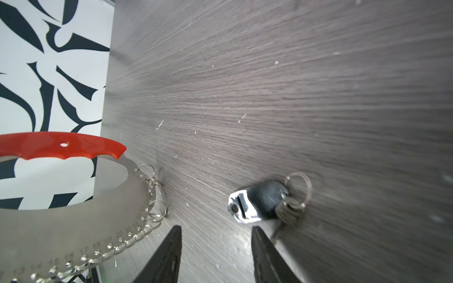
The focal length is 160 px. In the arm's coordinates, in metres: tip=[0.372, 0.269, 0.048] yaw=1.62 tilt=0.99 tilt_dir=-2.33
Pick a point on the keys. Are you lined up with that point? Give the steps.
Keys: pixel (263, 203)
Spot straight below the gripper: (243, 223)
Error right in the image ≈ 0.018 m
Error up in the image ≈ 0.015 m
Image right, in the arm's axes = (cos(yaw), sin(yaw)) = (cos(1.62), sin(1.62)) = (-0.049, 0.999)
Image up, in the arm's axes = (-sin(yaw), cos(yaw)) = (-0.999, -0.049)
Move = error right * image right + error up * image up = 0.018 * (-0.049, 0.999) + 0.015 * (-0.999, -0.049) = (-0.016, 0.017) m
New position = tip + move = (0.372, 0.269) + (-0.016, 0.017) = (0.356, 0.286) m
Distance to move = sqrt((-0.016)^2 + 0.017^2) = 0.023 m
Lined up (within 0.02 m)? 0.023 >= 0.02, so no
